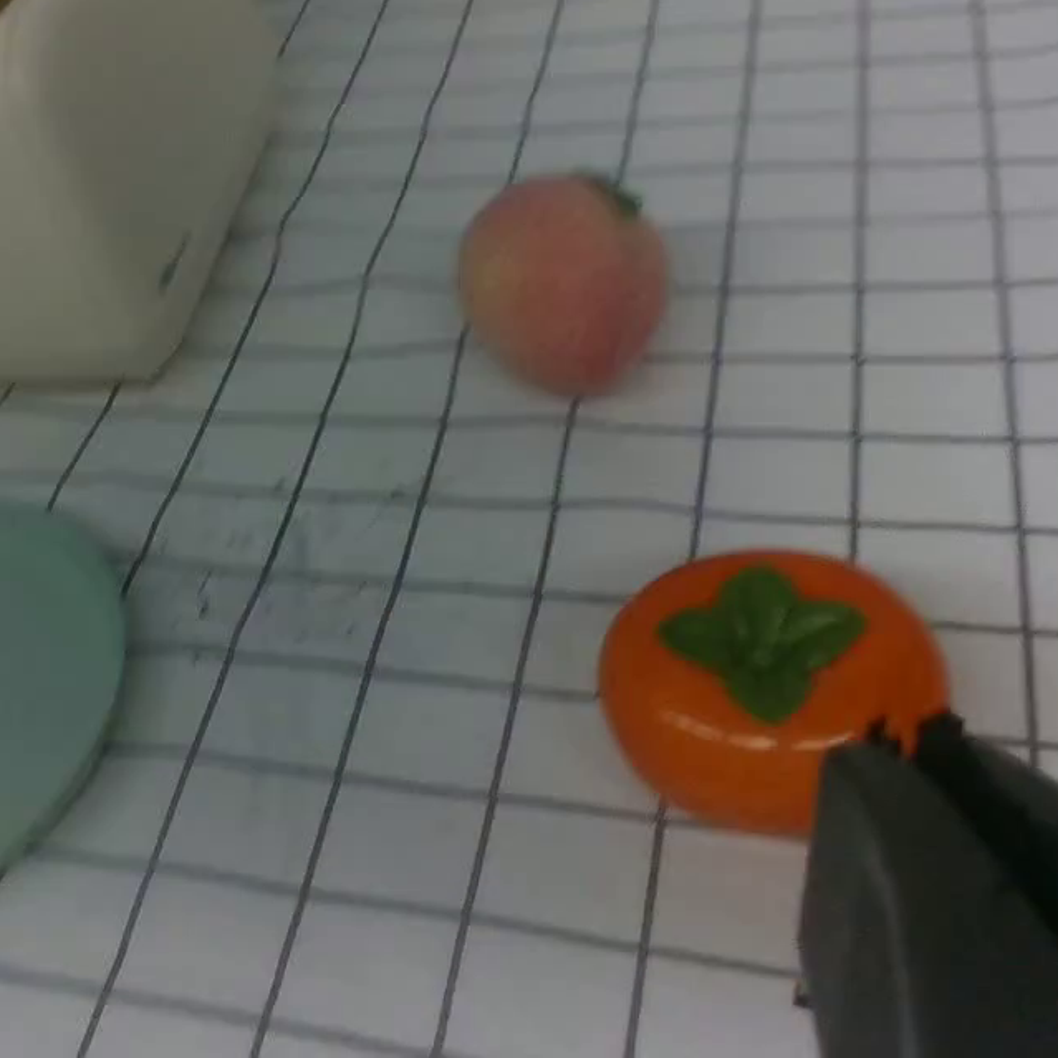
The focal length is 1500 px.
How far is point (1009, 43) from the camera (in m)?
0.64
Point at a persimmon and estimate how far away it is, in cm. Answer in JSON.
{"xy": [770, 658], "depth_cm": 38.6}
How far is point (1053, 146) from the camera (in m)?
0.59
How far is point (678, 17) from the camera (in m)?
0.72
